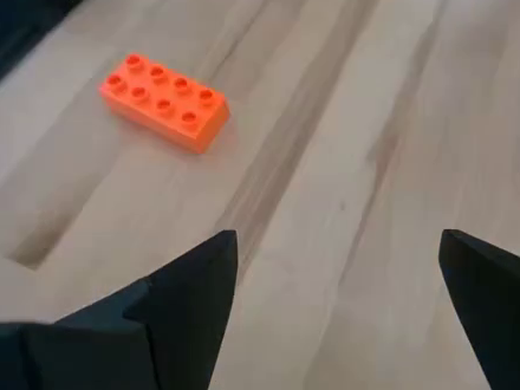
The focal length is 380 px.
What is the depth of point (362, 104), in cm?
23.8
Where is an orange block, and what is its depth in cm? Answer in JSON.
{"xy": [160, 98], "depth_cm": 20.5}
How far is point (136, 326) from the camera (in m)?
0.056
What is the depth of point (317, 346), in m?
0.178
